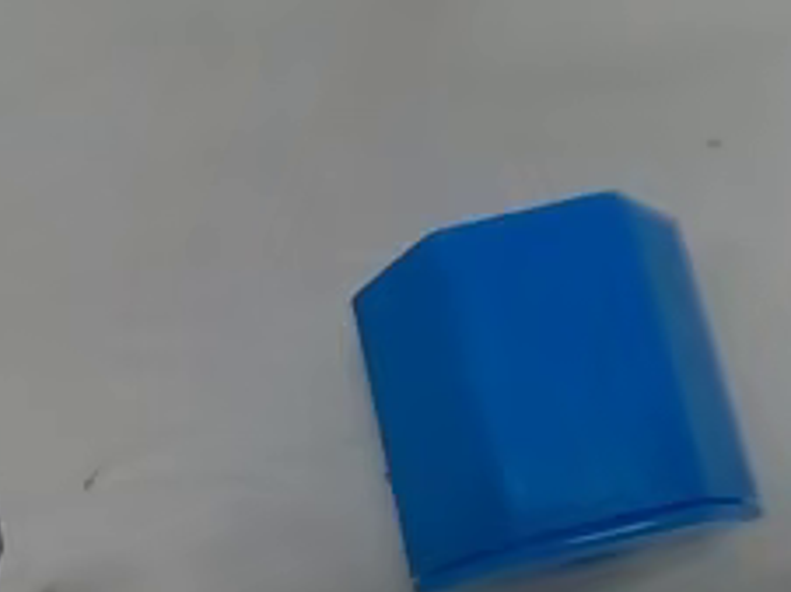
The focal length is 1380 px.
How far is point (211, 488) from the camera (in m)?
0.133
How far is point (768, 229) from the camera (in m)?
0.141
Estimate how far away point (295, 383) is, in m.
0.137
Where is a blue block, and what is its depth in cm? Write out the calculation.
Position in the image: (540, 359)
Edges: (511, 216), (588, 555)
Size in the image = √((588 - 511)² + (555 - 216)²) = 348 px
Actual size ≈ 3.0 cm
Depth = focal length · actual size / size in the image = 1380 · 3.0 / 348 = 11.9 cm
